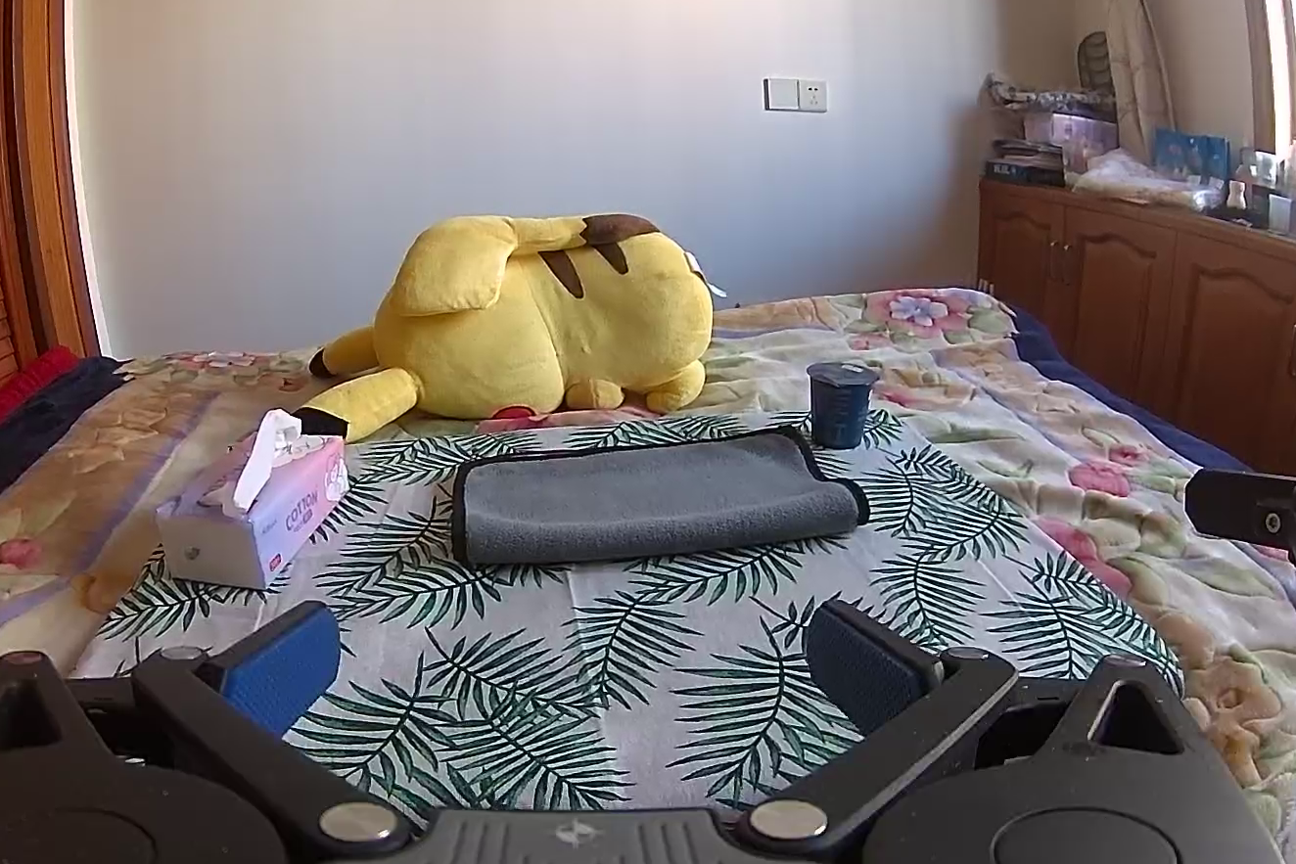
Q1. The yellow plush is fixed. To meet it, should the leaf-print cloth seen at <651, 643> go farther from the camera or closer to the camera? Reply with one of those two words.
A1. Farther

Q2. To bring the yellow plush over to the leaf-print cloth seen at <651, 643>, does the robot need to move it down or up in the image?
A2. Down

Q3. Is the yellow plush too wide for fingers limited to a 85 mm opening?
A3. Yes

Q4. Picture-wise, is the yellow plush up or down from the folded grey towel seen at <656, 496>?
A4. Up

